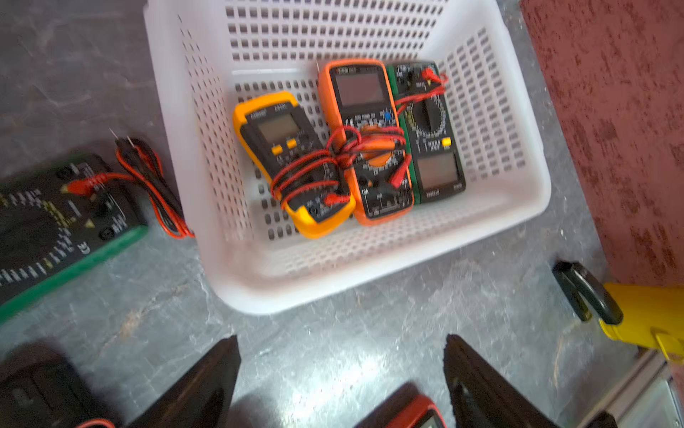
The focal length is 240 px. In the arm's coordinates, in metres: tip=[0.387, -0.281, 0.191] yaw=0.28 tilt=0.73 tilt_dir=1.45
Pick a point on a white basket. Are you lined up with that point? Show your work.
White basket: pixel (233, 51)
Where the gripper would land, going straight down: (285, 294)
Gap right in the picture ≈ -0.066 m
Gap up in the picture ≈ 0.227 m
Picture right, in the arm's axes = (cos(yaw), sin(yaw)) = (cos(0.28), sin(0.28)) = (0.961, 0.276)
Picture up, in the arm's axes = (-sin(yaw), cos(yaw)) = (-0.276, 0.961)
Move = gap right × picture right + gap up × picture up = -0.066 × (0.961, 0.276) + 0.227 × (-0.276, 0.961) = (-0.126, 0.200) m
Target = tip + move = (0.387, -0.281) + (-0.126, 0.200) = (0.261, -0.081) m
Length of the move = √((-0.126)² + 0.200²) = 0.236 m
Lined up (within 0.02 m)? 0.236 ≥ 0.02, so no
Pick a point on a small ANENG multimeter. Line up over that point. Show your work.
Small ANENG multimeter: pixel (435, 168)
Where the gripper would land, going straight down: (285, 294)
Gap right in the picture ≈ 0.178 m
Gap up in the picture ≈ 0.141 m
Picture right, in the arm's axes = (cos(yaw), sin(yaw)) = (cos(0.28), sin(0.28)) = (0.961, 0.276)
Picture up, in the arm's axes = (-sin(yaw), cos(yaw)) = (-0.276, 0.961)
Move = gap right × picture right + gap up × picture up = 0.178 × (0.961, 0.276) + 0.141 × (-0.276, 0.961) = (0.132, 0.185) m
Target = tip + move = (0.387, -0.281) + (0.132, 0.185) = (0.519, -0.096) m
Length of the move = √(0.132² + 0.185²) = 0.227 m
Lined up before the move (within 0.02 m)? 0.227 ≥ 0.02, so no
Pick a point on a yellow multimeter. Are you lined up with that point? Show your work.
Yellow multimeter: pixel (274, 130)
Where the gripper would land, going straight down: (285, 294)
Gap right in the picture ≈ -0.023 m
Gap up in the picture ≈ 0.151 m
Picture right, in the arm's axes = (cos(yaw), sin(yaw)) = (cos(0.28), sin(0.28)) = (0.961, 0.276)
Picture up, in the arm's axes = (-sin(yaw), cos(yaw)) = (-0.276, 0.961)
Move = gap right × picture right + gap up × picture up = -0.023 × (0.961, 0.276) + 0.151 × (-0.276, 0.961) = (-0.064, 0.139) m
Target = tip + move = (0.387, -0.281) + (-0.064, 0.139) = (0.323, -0.142) m
Length of the move = √((-0.064)² + 0.139²) = 0.153 m
Lined up (within 0.02 m)? 0.153 ≥ 0.02, so no
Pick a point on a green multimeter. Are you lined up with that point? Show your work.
Green multimeter: pixel (62, 232)
Where the gripper would land, going straight down: (285, 294)
Gap right in the picture ≈ -0.176 m
Gap up in the picture ≈ 0.053 m
Picture right, in the arm's axes = (cos(yaw), sin(yaw)) = (cos(0.28), sin(0.28)) = (0.961, 0.276)
Picture up, in the arm's axes = (-sin(yaw), cos(yaw)) = (-0.276, 0.961)
Move = gap right × picture right + gap up × picture up = -0.176 × (0.961, 0.276) + 0.053 × (-0.276, 0.961) = (-0.184, 0.002) m
Target = tip + move = (0.387, -0.281) + (-0.184, 0.002) = (0.203, -0.279) m
Length of the move = √((-0.184)² + 0.002²) = 0.184 m
Lined up (within 0.02 m)? 0.184 ≥ 0.02, so no
